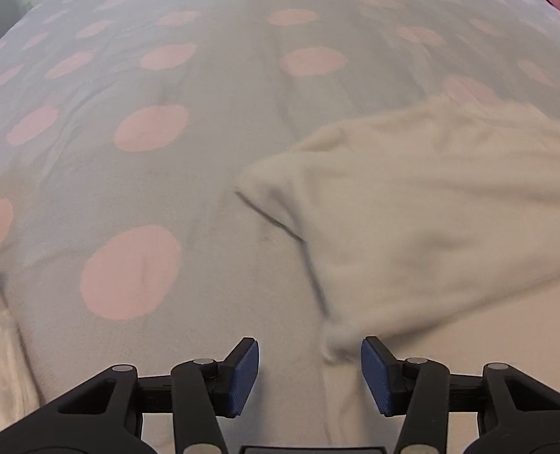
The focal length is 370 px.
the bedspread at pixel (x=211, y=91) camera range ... 35.9 centimeters
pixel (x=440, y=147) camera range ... 28.6 centimeters
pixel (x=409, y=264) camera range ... 20.3 centimeters
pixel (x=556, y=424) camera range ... 5.3 centimeters
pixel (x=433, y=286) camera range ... 20.3 centimeters
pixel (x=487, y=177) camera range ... 26.9 centimeters
